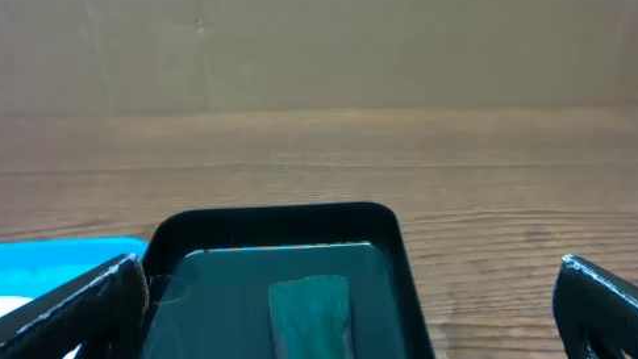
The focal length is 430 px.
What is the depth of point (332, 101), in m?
0.64
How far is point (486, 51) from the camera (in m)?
0.61
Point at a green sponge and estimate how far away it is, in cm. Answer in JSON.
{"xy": [308, 300], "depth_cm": 27.7}
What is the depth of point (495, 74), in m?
0.63
